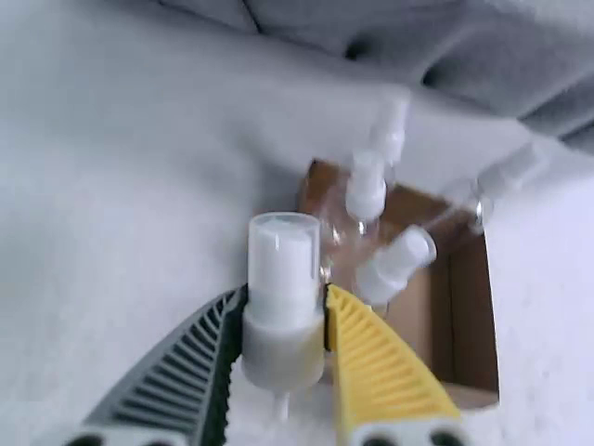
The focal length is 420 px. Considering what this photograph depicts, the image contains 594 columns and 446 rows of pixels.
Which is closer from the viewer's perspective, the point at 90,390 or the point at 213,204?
the point at 90,390

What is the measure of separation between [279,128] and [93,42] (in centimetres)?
18.3

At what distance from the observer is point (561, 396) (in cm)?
32.9

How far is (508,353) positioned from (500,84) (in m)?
0.24

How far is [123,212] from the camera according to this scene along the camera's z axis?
1.039 ft

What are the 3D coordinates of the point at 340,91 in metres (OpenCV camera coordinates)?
(0.042, -0.132, 0.415)

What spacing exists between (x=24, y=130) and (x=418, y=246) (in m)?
0.31

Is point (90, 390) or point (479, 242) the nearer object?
point (90, 390)

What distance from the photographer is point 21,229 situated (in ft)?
0.97

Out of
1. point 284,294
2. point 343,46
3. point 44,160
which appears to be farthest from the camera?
point 343,46

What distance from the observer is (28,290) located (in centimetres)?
27.9

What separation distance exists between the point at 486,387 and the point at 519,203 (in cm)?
20.6

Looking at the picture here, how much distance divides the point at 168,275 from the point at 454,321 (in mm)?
222

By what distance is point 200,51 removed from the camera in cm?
39.8

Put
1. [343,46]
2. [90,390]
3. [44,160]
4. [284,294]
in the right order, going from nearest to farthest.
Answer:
[284,294] < [90,390] < [44,160] < [343,46]

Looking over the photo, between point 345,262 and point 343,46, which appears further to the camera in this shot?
point 343,46

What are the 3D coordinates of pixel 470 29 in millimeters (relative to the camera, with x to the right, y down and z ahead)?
(139, -158, 340)

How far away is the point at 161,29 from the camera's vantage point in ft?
1.31

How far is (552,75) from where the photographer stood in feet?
1.20

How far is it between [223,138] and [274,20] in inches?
4.99

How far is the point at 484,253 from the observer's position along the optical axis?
323 millimetres

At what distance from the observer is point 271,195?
0.35 metres

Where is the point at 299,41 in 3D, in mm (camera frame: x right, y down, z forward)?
(1, -182, 417)
